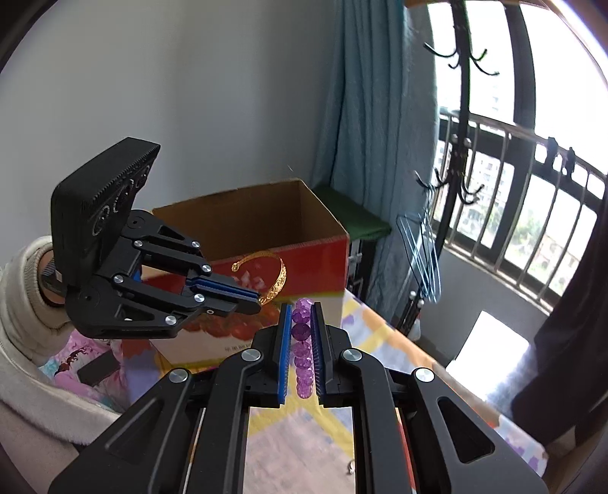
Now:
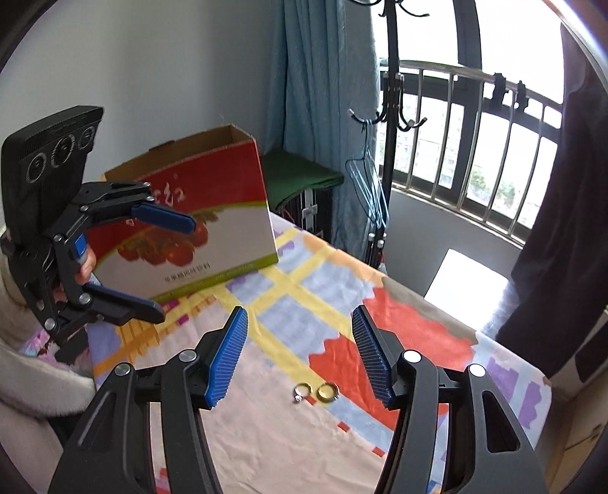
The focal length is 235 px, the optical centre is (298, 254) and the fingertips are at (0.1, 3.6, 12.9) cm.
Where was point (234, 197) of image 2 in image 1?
[313, 286]
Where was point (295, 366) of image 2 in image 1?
[350, 444]
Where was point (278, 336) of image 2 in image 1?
[337, 417]
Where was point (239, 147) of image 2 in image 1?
[331, 243]
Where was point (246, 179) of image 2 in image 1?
[329, 272]
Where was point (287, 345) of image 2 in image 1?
[345, 425]
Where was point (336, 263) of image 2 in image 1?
[393, 345]
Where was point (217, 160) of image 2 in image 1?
[305, 252]
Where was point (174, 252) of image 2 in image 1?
[241, 329]
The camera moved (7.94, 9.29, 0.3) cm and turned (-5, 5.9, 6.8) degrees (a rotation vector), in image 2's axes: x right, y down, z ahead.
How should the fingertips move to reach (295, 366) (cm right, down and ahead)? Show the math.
In image 1: (350, 444)
Lens distortion: too large to triangulate
Depth by eye ≈ 26.3 cm
Right of the camera ≈ -0.5 cm
Down from the camera ≈ 13.6 cm
From the fingertips = (right, down, depth) − fingertips = (-0.5, 13.6, 26.3) − (0.1, 3.6, 12.9) = (-0.6, 10.0, 13.4) cm
Between the fingers? no
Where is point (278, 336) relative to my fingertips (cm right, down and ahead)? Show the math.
In image 1: (337, 417)
Lens distortion: too large to triangulate
Depth by eye ≈ 29.6 cm
Right of the camera ≈ -2.7 cm
Down from the camera ≈ 10.9 cm
From the fingertips = (right, down, depth) − fingertips = (-2.7, 10.9, 29.6) − (0.1, 3.6, 12.9) = (-2.8, 7.3, 16.7) cm
Between the fingers? no
